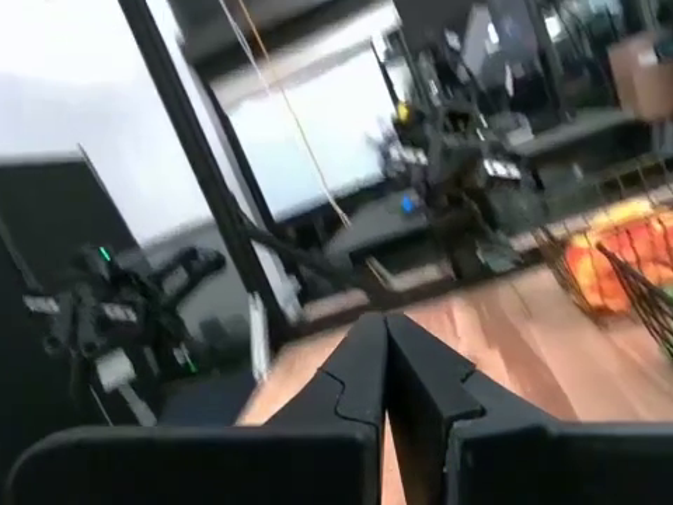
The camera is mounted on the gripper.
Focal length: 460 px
Range to the point at [400, 153]? Tell me briefly.
Answer: Roughly 58.5 centimeters.
For this image, determine the depth of the point at [213, 93]. Answer in a sentence.
Answer: That's 309.8 centimeters.
What is the distance between the camera and the point at [156, 164]? Answer in a sentence.
Answer: The depth is 279.5 centimeters.
distance from camera to the point at [331, 169]? Tell me briefly.
Answer: 307.4 centimeters from the camera.
What's the range from the camera to the point at [516, 414]? Tell me briefly.
Answer: Roughly 6.1 centimeters from the viewpoint.
How far into the scene is the point at [498, 326], counting from the camera? Answer in a sentence.
Answer: The point at [498, 326] sits about 61.3 centimeters away.
